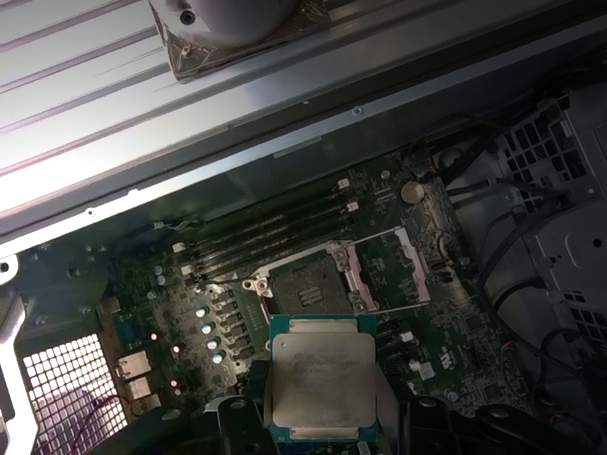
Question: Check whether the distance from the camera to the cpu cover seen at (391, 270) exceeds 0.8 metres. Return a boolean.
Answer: false

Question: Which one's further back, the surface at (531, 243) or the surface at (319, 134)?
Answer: the surface at (531, 243)

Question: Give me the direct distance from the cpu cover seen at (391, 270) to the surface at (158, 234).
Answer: ~0.198 metres

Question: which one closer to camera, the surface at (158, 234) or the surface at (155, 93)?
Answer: the surface at (158, 234)

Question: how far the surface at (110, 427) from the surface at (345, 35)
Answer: ~0.385 metres

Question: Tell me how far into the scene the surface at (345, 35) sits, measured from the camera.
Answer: ~0.361 metres

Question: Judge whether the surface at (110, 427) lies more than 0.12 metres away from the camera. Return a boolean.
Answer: true

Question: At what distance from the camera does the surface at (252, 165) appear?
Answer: ~0.224 metres

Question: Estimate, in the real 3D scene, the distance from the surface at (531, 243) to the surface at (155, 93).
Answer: ~0.349 metres

